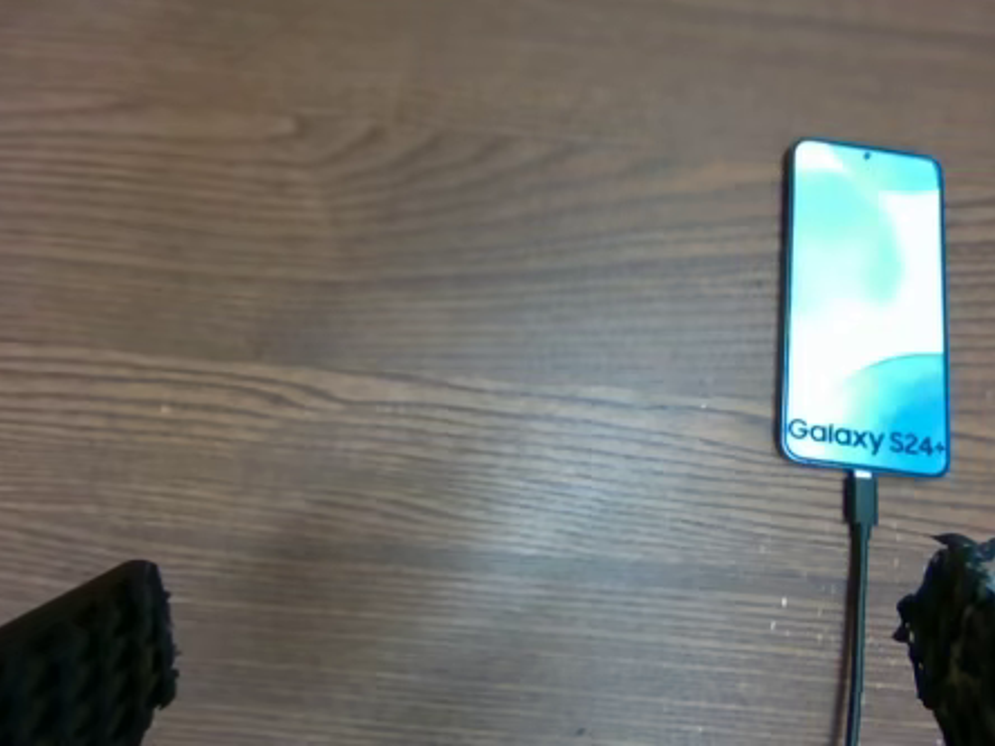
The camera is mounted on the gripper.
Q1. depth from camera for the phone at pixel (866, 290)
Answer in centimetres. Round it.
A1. Looks like 34 centimetres.

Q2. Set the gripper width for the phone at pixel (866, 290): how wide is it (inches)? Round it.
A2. Something like 3 inches.

